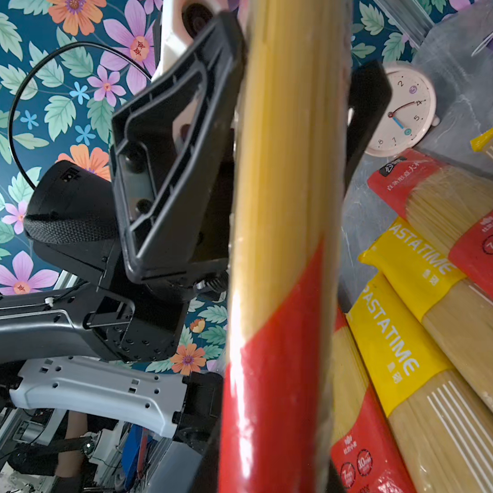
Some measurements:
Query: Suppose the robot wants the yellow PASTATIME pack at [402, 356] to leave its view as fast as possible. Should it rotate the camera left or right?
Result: left
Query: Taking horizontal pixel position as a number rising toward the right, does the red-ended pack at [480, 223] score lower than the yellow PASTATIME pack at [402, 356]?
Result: no
